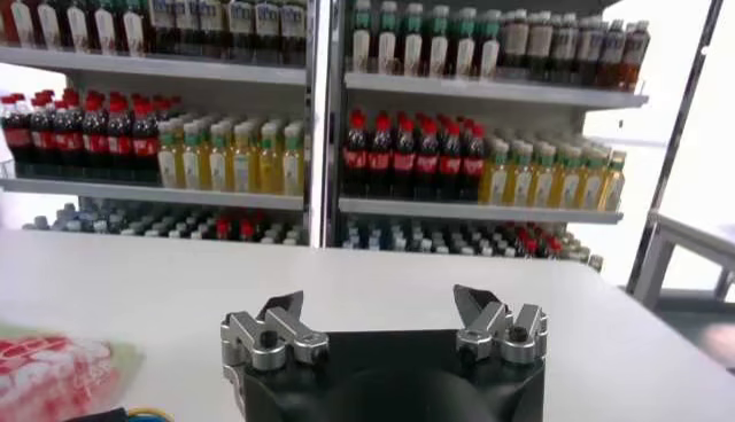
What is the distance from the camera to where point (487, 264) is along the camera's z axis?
60.9cm

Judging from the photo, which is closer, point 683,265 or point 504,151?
point 504,151

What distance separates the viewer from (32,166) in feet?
3.664

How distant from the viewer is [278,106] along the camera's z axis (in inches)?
54.66

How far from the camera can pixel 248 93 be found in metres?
1.368

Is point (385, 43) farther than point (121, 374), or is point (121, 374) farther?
point (385, 43)

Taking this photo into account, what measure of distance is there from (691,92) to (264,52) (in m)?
1.150

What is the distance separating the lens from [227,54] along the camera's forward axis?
3.508 ft

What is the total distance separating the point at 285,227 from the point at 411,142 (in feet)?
1.727

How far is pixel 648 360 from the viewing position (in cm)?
41.0

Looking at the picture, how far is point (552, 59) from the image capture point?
1086 mm

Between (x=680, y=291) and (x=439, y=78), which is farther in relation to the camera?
(x=680, y=291)

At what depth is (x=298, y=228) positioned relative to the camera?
1.304 metres

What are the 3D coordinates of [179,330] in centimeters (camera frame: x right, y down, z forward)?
(-20.3, 12.2, 40.0)

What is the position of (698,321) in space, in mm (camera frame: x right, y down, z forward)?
(1712, 556, 1977)

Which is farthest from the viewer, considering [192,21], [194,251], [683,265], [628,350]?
[683,265]

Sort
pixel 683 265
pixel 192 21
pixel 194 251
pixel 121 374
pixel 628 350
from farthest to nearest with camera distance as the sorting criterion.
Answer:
pixel 683 265, pixel 192 21, pixel 194 251, pixel 628 350, pixel 121 374

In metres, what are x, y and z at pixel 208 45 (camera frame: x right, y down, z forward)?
(-0.456, -0.476, 1.056)

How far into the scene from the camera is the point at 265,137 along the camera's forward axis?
3.624 feet

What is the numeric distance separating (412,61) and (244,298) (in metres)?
0.856

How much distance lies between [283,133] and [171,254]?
0.686 metres

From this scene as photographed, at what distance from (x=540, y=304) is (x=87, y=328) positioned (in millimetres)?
531

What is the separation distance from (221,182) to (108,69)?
1.386 ft
